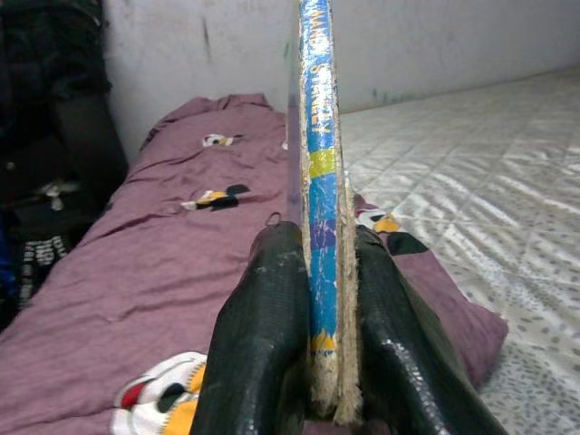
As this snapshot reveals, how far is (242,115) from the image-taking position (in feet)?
4.088

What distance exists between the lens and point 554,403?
0.851ft

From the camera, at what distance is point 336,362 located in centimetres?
6.1

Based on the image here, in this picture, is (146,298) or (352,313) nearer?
(352,313)

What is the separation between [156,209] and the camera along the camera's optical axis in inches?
28.31

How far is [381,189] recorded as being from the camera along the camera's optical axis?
67.2 cm

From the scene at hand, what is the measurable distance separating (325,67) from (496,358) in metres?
0.284

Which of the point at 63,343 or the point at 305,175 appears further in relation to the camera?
the point at 63,343

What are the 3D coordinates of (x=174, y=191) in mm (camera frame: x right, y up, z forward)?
(-254, 55, 805)

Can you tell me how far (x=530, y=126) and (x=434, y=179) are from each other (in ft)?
1.285

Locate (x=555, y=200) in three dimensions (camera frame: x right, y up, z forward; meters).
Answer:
(0.379, 0.023, 0.522)

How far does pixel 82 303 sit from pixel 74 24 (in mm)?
868

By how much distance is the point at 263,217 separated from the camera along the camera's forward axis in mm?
590

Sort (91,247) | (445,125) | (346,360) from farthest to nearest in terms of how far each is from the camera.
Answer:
(445,125) → (91,247) → (346,360)

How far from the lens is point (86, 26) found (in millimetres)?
1029

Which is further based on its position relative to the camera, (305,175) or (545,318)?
(545,318)

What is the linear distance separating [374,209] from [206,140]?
2.369 feet

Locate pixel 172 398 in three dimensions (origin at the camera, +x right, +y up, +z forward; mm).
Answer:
(-91, -139, 282)

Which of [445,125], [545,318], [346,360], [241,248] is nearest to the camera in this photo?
[346,360]

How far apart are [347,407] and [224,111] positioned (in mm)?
1296

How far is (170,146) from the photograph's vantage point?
3.568 ft

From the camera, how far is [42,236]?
1.022 m

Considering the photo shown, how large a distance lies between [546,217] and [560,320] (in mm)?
209
